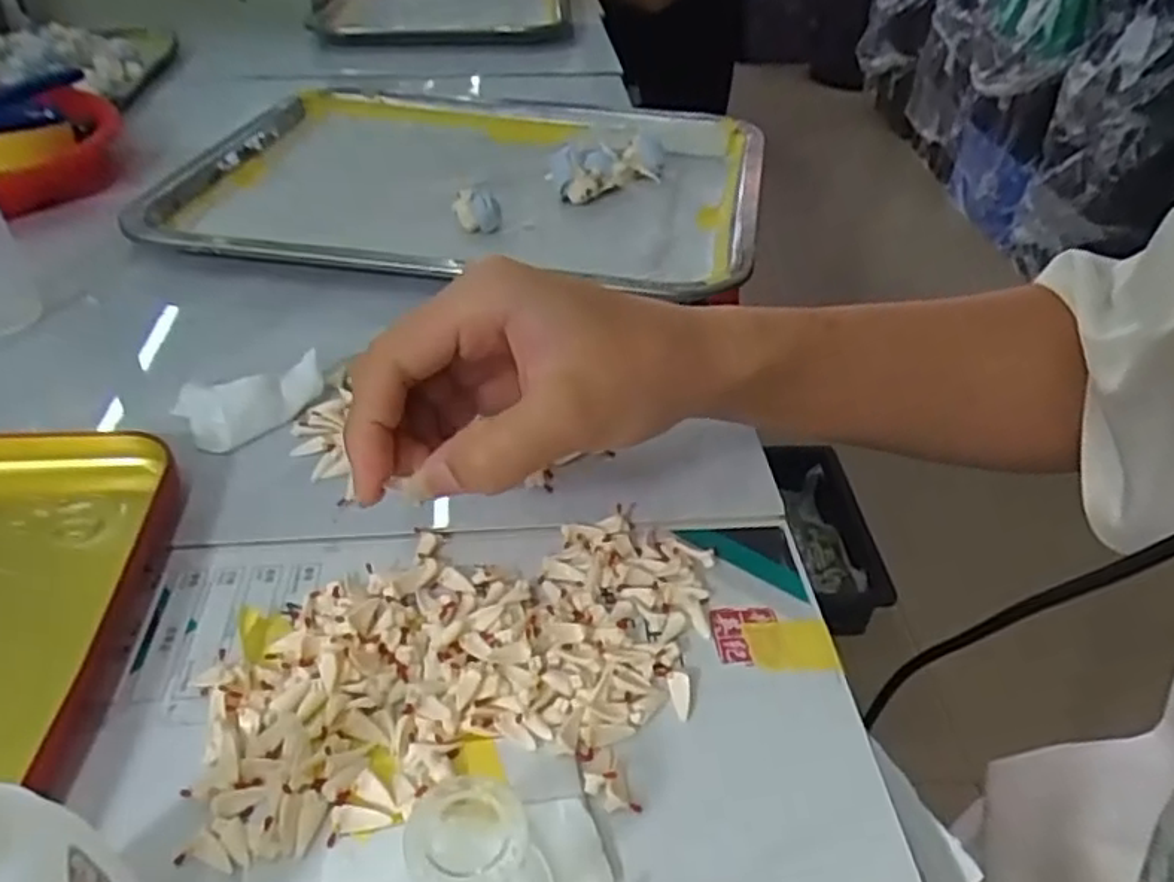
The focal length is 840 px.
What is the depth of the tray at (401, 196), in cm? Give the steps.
Edges: (125, 207), (753, 268)
Actual size ≈ 38.8 cm
Size in the image = √((753 - 125)² + (268 - 207)²) = 631 px
Distance = focal length · actual size / size in the image = 840 · 38.8 / 631 = 51.7 cm
